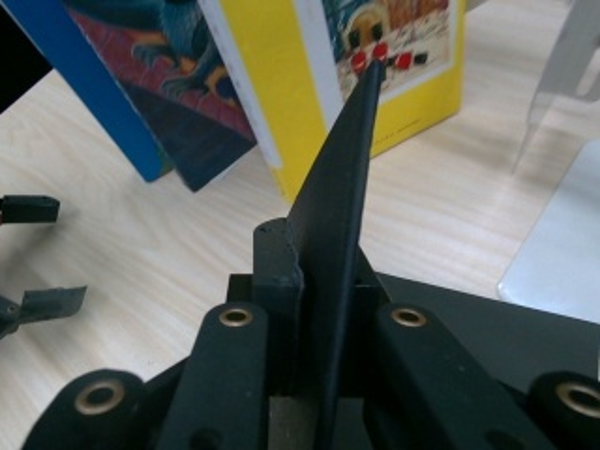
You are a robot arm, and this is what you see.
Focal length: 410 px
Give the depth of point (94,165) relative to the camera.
Roughly 13.9 inches.
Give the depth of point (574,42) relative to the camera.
Roughly 8.5 inches.
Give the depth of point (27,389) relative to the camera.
Roughly 10.0 inches.
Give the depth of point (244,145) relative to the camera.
Roughly 12.6 inches.
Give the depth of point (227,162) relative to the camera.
Roughly 12.6 inches.
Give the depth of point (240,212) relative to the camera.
Roughly 11.8 inches.
